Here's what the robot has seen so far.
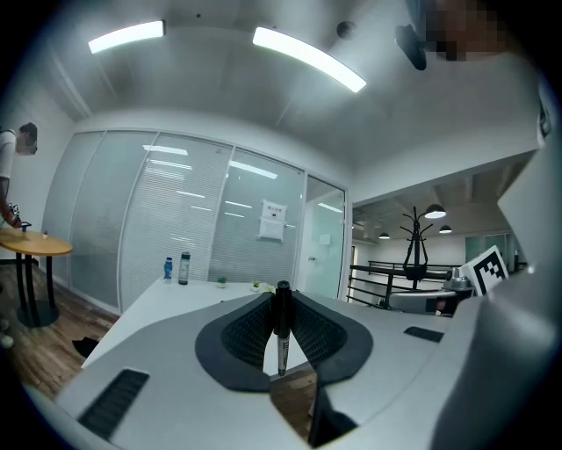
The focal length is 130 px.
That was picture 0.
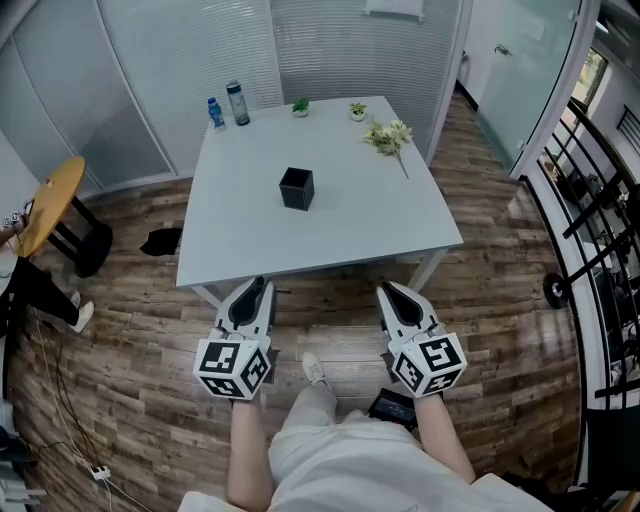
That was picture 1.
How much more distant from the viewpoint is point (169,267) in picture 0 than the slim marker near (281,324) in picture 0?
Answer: 701 mm
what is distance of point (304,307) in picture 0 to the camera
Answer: 82 mm
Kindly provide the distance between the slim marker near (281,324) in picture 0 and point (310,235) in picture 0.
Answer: 2119 mm
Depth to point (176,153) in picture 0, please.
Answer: 1302 mm
